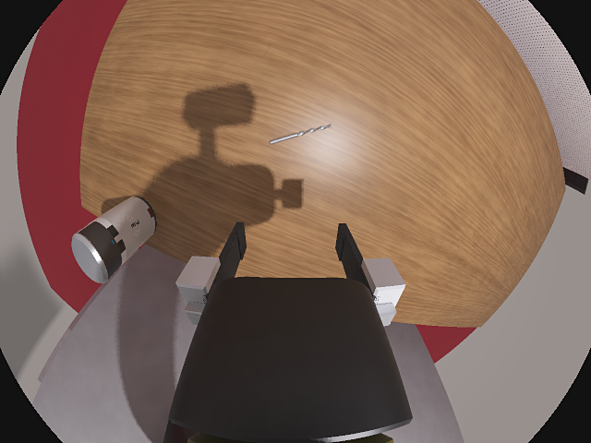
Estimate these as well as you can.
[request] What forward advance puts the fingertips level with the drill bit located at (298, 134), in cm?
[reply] I'd say 10.5 cm.
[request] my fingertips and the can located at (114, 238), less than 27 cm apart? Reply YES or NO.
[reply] YES
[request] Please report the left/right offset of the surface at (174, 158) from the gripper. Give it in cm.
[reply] Probably 14.4 cm left.
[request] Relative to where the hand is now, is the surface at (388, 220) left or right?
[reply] Right, judging by the image.
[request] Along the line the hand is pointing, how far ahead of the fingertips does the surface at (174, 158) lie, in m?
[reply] 0.108 m forward.
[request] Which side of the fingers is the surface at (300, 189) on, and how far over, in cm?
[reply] Close to 1.0 cm right.
